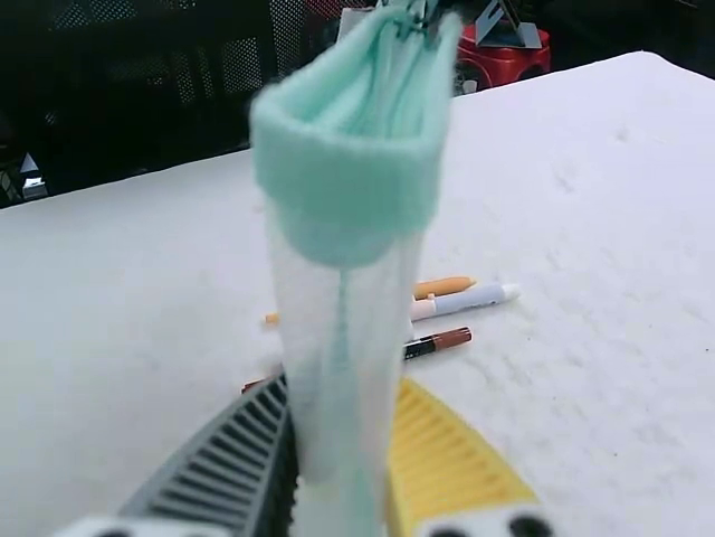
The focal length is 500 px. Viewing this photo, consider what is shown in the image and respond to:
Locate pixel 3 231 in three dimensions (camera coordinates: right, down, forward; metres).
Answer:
(-0.290, -0.030, 0.414)

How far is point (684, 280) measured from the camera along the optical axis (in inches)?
14.06

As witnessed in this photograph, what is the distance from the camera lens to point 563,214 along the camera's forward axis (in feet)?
1.364

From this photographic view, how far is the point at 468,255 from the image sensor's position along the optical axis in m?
0.382

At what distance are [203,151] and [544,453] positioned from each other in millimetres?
521

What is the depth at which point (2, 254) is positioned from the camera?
0.393 m

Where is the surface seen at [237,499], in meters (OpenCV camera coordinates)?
(-0.025, 0.048, 0.106)

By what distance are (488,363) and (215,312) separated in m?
0.183

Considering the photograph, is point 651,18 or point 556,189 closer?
point 556,189

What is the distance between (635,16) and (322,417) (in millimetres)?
1472

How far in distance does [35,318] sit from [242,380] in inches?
6.30

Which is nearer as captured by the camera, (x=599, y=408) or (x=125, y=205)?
(x=599, y=408)

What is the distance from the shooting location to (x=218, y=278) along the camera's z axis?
370 mm

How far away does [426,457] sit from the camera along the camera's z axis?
12.3 cm

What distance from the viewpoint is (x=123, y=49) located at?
520 mm

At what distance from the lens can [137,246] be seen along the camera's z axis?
1.305 ft

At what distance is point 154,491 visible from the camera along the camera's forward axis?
104 mm

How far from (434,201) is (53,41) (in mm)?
405

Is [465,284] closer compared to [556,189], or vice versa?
[465,284]

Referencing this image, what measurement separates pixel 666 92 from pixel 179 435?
0.620 metres

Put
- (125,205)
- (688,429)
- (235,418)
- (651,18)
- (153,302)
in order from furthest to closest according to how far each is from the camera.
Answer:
(651,18), (125,205), (153,302), (688,429), (235,418)

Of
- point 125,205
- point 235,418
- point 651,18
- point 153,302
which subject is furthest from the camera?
point 651,18

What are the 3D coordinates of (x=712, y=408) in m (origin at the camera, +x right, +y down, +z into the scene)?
(0.199, 0.079, 0.282)
